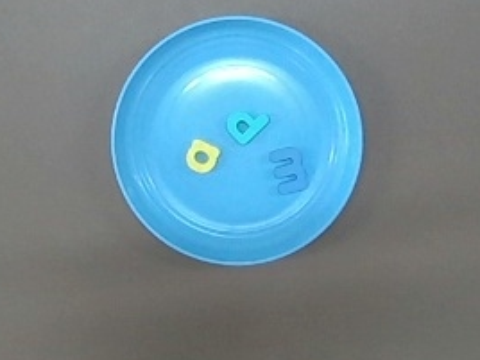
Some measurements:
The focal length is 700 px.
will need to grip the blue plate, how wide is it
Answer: I'd say 0.198 m.
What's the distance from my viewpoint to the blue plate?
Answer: It's roughly 0.568 m from the lens.
